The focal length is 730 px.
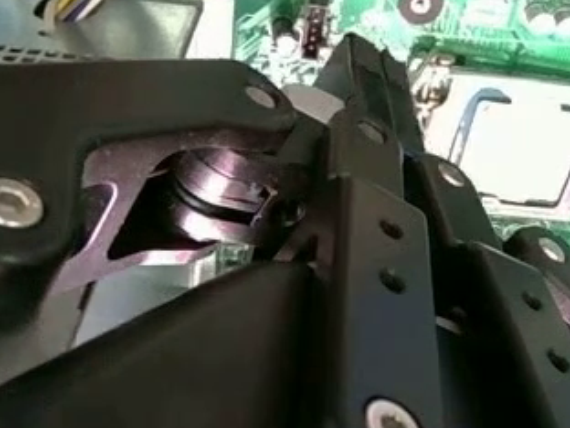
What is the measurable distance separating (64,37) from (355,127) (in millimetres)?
88

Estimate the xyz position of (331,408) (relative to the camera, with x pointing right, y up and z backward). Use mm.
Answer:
(5, -19, -70)

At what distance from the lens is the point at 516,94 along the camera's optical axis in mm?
202

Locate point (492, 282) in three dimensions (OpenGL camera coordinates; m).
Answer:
(0.030, -0.010, -0.103)

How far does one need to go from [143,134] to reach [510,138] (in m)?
0.140

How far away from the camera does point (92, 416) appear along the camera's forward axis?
66 mm

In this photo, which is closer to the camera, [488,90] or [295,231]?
[295,231]

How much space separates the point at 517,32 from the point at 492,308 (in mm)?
121

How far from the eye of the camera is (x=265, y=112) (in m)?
0.119

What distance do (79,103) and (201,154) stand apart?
2.6 centimetres

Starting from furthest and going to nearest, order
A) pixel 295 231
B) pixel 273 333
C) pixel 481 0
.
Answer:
pixel 481 0
pixel 295 231
pixel 273 333

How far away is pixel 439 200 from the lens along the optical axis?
12.7 cm

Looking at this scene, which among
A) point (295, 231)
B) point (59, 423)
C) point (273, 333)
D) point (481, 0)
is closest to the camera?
point (59, 423)

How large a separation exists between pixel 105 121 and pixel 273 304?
33 millimetres

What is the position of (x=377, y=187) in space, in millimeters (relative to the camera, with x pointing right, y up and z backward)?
(14, 4, -111)

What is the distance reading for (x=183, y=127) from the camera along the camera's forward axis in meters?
0.105

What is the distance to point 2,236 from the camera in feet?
0.242

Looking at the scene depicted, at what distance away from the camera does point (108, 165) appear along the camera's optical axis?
9.8cm

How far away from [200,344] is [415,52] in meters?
0.144

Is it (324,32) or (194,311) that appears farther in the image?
(324,32)

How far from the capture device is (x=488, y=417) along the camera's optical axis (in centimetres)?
9.0

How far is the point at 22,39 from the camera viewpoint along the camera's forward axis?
7.05 inches

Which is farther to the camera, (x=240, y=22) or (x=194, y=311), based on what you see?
(x=240, y=22)
